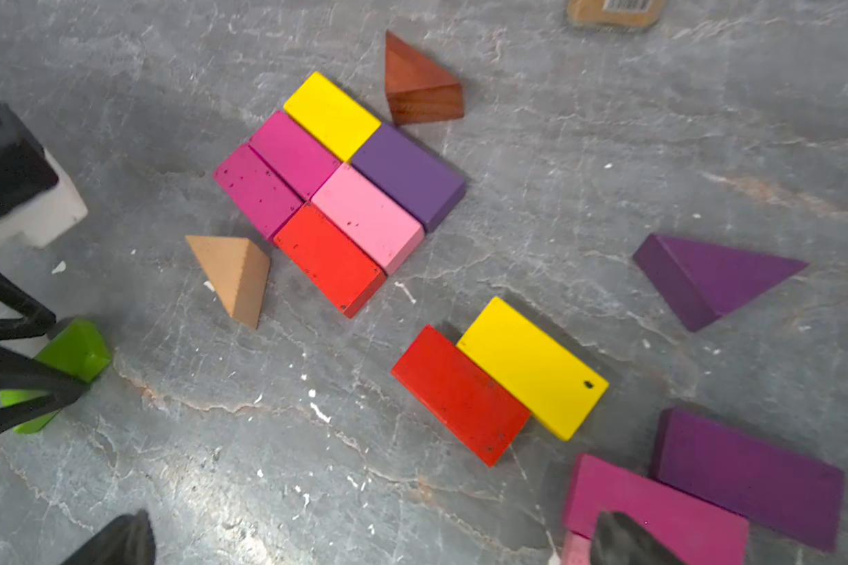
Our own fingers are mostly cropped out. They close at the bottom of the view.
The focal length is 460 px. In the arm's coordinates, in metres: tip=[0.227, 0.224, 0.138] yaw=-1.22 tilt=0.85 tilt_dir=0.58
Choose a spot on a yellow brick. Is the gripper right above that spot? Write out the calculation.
Yellow brick: pixel (512, 350)
Spot straight below the gripper: (444, 493)
Gap right in the picture ≈ 0.035 m
Gap up in the picture ≈ 0.058 m
Picture right, in the arm's axes = (cos(yaw), sin(yaw)) = (cos(-1.22), sin(-1.22)) = (0.344, -0.939)
Picture up, in the arm's axes = (-sin(yaw), cos(yaw)) = (0.939, 0.344)
Move = gap right × picture right + gap up × picture up = 0.035 × (0.344, -0.939) + 0.058 × (0.939, 0.344) = (0.067, -0.013) m
Goal = tip + move = (0.227, 0.224) + (0.067, -0.013) = (0.294, 0.211) m
Length of the move = √(0.067² + (-0.013)²) = 0.068 m
Lined up (within 0.02 m)? 0.068 ≥ 0.02, so no
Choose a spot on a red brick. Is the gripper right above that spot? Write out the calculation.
Red brick: pixel (443, 379)
Spot straight below the gripper: (444, 493)
Gap right in the picture ≈ 0.003 m
Gap up in the picture ≈ 0.047 m
Picture right, in the arm's axes = (cos(yaw), sin(yaw)) = (cos(-1.22), sin(-1.22)) = (0.344, -0.939)
Picture up, in the arm's axes = (-sin(yaw), cos(yaw)) = (0.939, 0.344)
Move = gap right × picture right + gap up × picture up = 0.003 × (0.344, -0.939) + 0.047 × (0.939, 0.344) = (0.045, 0.013) m
Goal = tip + move = (0.227, 0.224) + (0.045, 0.013) = (0.272, 0.237) m
Length of the move = √(0.045² + 0.013²) = 0.047 m
Lined up (within 0.02 m)? 0.047 ≥ 0.02, so no
